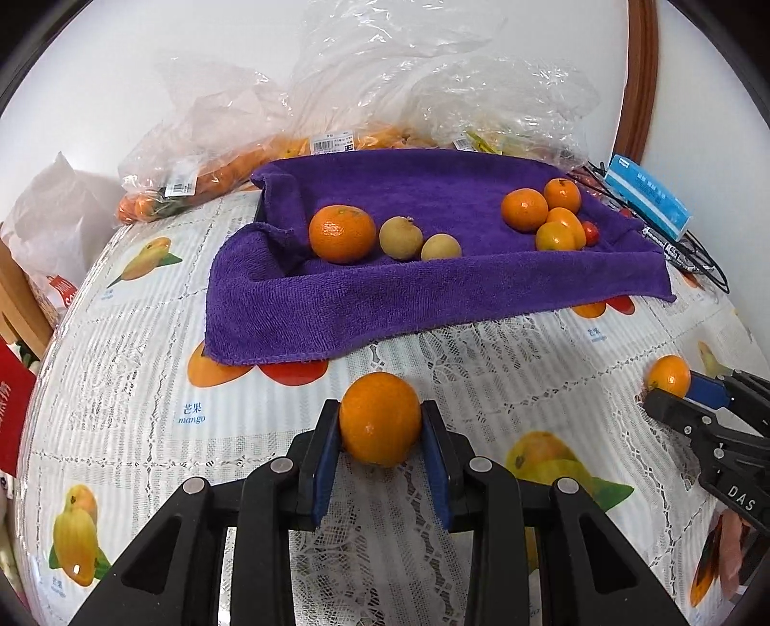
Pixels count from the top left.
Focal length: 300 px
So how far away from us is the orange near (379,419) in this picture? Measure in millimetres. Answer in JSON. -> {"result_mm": 98}
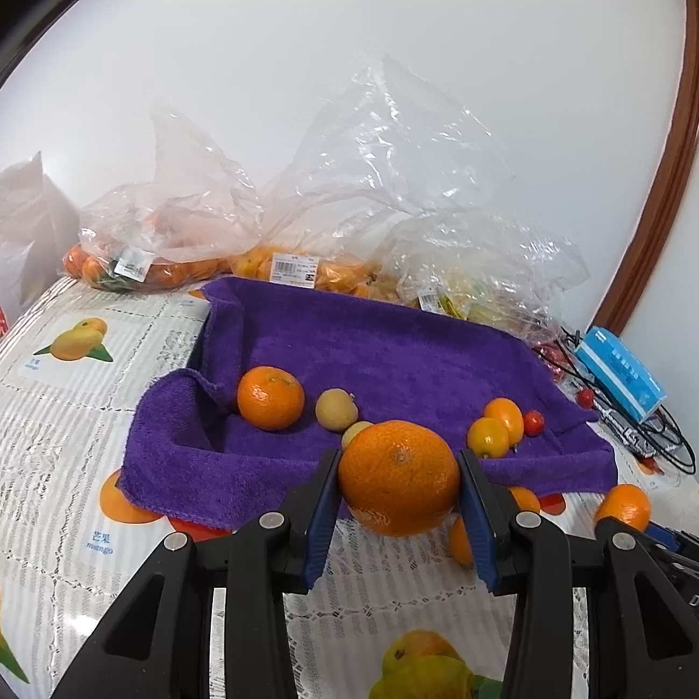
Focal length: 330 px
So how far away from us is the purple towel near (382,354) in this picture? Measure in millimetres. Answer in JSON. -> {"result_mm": 316}
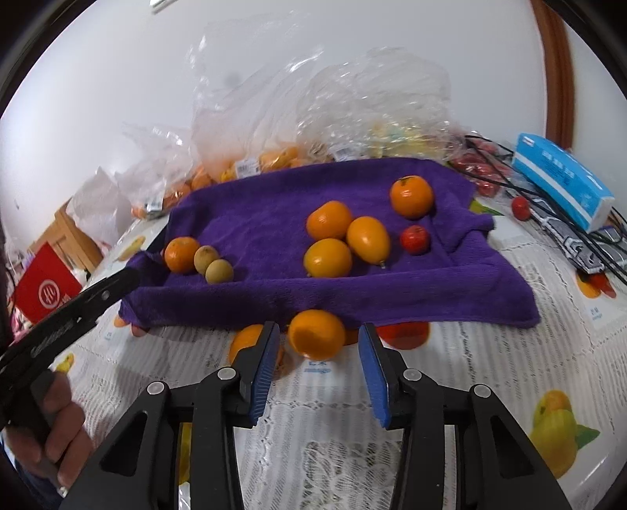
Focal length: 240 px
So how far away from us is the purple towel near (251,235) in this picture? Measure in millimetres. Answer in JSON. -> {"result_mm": 256}
